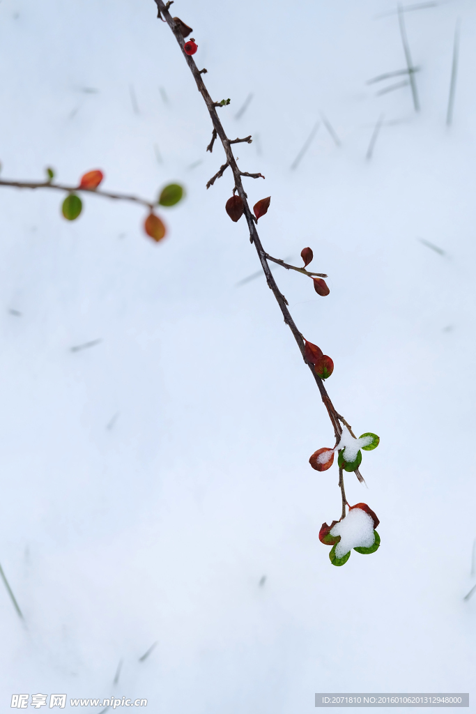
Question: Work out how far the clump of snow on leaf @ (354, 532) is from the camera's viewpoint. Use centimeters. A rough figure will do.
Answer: Around 23 centimeters.

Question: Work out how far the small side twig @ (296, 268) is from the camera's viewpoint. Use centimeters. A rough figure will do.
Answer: Around 22 centimeters.

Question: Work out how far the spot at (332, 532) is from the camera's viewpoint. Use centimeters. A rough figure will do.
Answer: Around 23 centimeters.

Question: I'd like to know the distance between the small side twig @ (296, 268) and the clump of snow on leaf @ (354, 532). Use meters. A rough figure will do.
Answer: That's roughly 0.10 meters.

